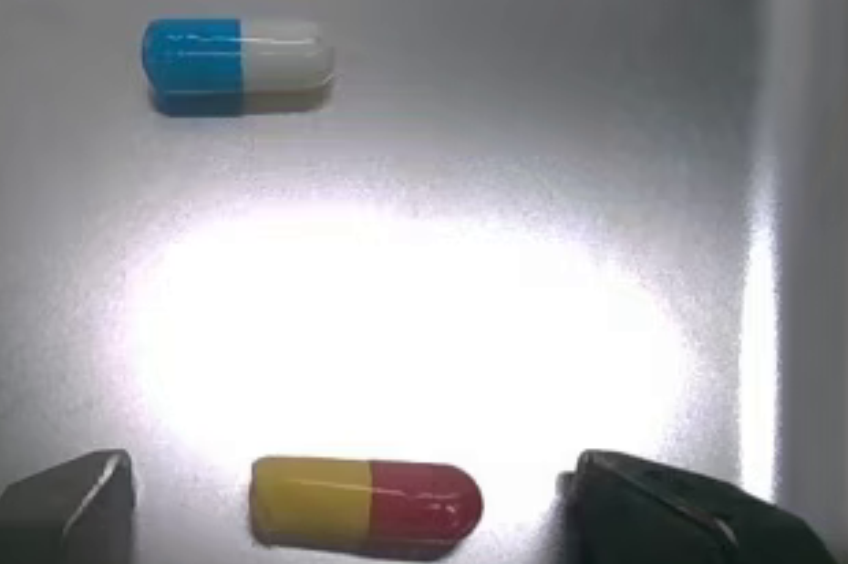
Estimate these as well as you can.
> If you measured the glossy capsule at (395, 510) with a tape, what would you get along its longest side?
2.1 centimeters
